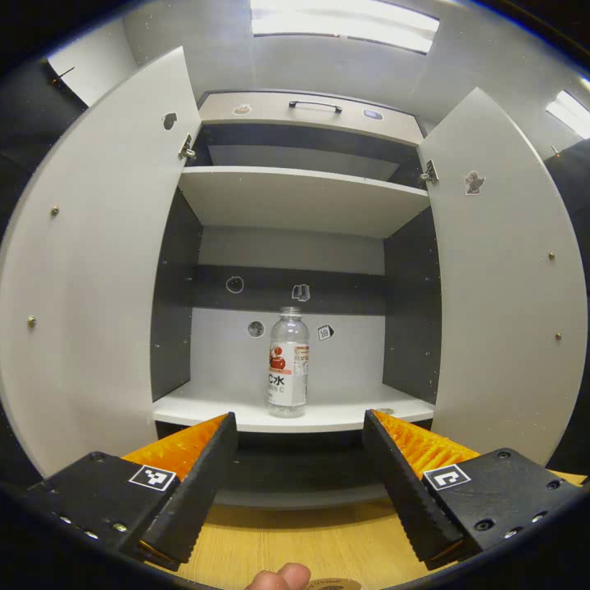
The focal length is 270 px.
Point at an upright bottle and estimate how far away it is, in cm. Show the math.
Pixel: (288, 362)
Edge pixels: (268, 361), (308, 363)
Apparent size = √((308 − 268)² + (363 − 361)²) = 40 px
Real size ≈ 5.8 cm
Distance from the camera = focal length × real size ÷ apparent size = 270 × 5.8 ÷ 40 = 39.1 cm
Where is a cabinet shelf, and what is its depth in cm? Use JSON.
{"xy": [343, 414], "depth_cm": 39.9}
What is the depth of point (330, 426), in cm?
34.5
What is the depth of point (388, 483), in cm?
9.0
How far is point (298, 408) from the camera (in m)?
0.374
